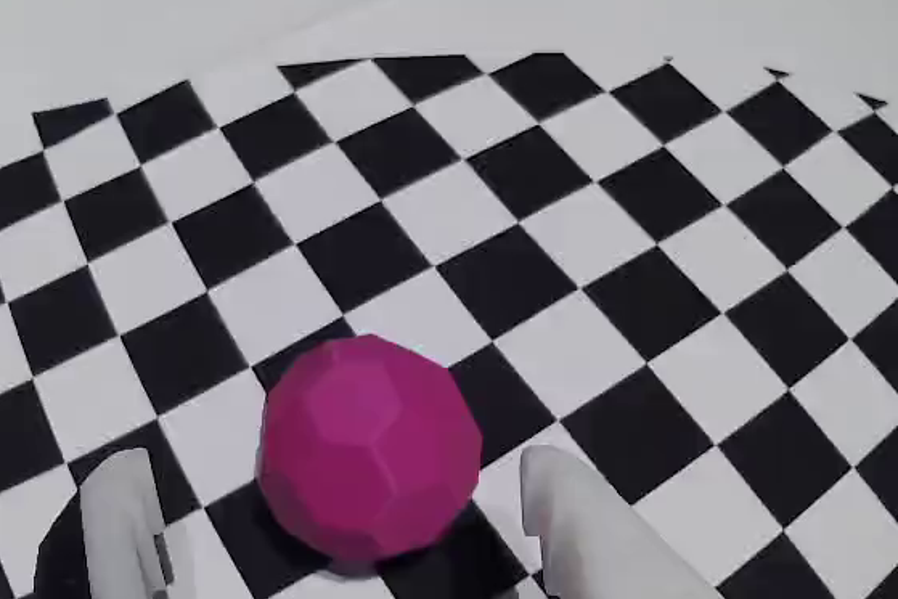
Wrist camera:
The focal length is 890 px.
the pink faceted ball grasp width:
3 cm
